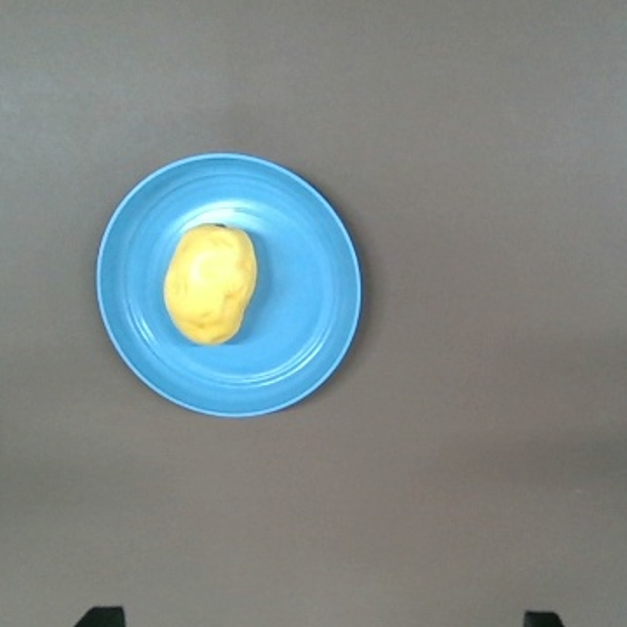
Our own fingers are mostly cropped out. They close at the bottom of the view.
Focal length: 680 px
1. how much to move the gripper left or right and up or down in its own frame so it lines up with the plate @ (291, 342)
5.2 cm left; 4.5 cm up.
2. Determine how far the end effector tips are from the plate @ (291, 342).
39.1 cm.
